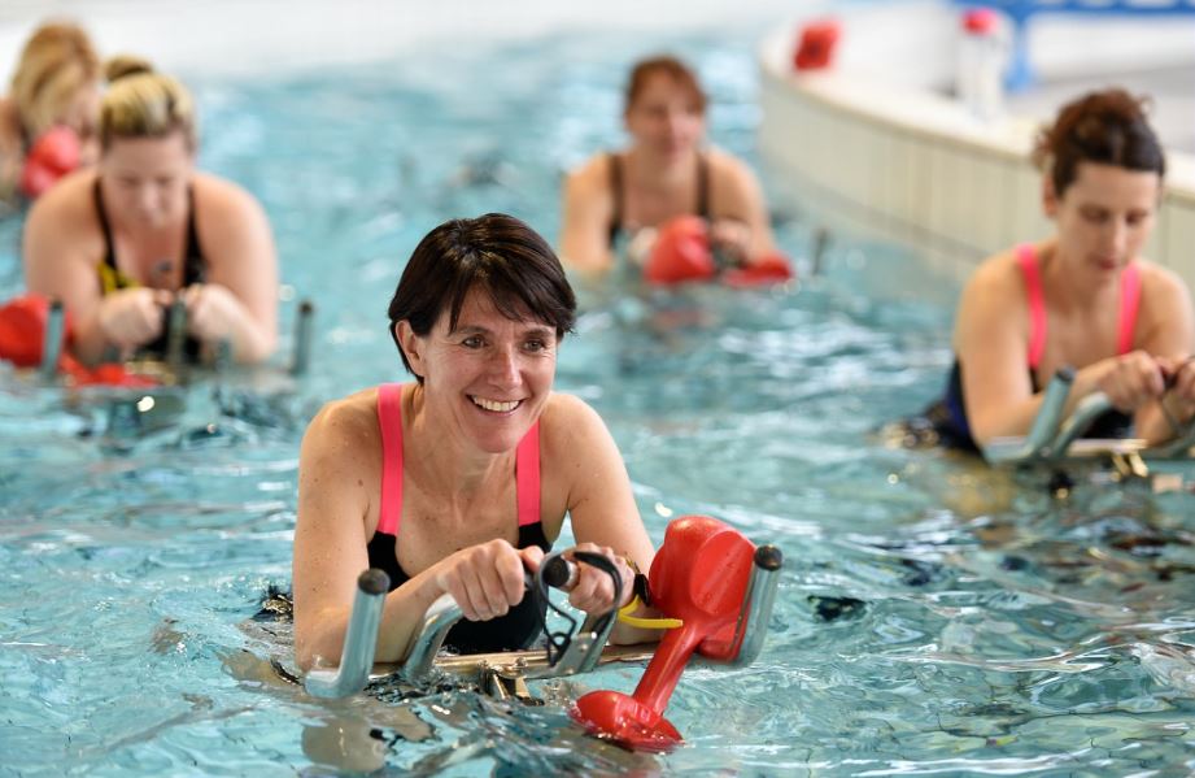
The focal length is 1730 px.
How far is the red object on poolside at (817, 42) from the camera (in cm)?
884.4
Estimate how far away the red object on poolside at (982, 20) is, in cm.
726.6
